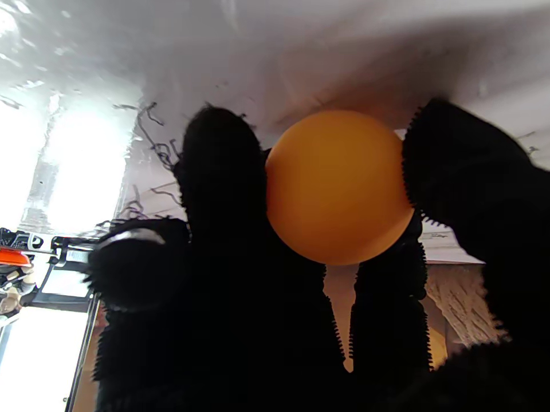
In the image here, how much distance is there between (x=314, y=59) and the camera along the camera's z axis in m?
0.066

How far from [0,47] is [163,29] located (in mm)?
42

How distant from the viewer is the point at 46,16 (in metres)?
0.065

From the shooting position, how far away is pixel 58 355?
10.442 feet

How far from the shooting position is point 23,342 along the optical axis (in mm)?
3122

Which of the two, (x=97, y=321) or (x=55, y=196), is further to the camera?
(x=97, y=321)

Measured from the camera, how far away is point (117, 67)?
0.254 feet

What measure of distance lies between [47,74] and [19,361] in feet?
13.299

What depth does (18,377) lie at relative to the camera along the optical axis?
303.0cm

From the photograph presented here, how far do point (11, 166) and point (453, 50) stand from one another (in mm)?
192

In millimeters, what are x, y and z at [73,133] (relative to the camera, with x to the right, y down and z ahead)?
(-71, -26, 117)

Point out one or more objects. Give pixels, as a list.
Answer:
- orange ball [340, 186]

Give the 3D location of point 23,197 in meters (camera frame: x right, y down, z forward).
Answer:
(-0.171, -0.006, 0.227)

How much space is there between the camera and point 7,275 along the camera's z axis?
2.918 metres

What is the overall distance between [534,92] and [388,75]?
1.33 inches

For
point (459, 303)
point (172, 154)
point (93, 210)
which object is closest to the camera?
point (172, 154)

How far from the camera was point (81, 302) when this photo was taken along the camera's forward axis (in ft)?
10.885

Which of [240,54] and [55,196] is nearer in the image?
[240,54]
